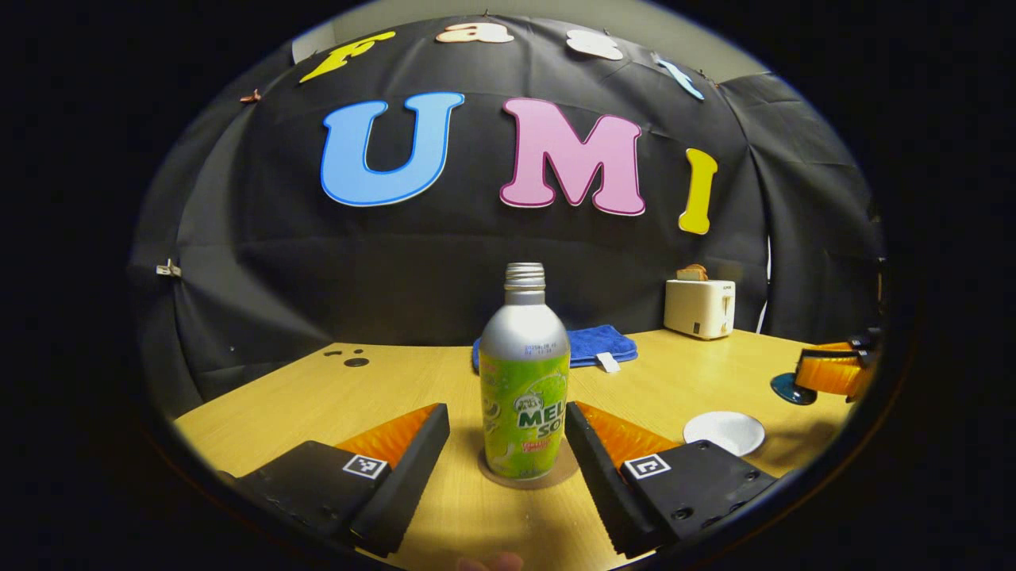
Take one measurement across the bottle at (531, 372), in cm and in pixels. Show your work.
Physical size ≈ 5.9 cm
Edge pixels: (479, 372), (569, 372)
Apparent size = 569 − 479 = 90 px
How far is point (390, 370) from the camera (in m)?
0.42
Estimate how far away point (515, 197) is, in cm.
46.7
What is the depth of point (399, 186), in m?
0.42
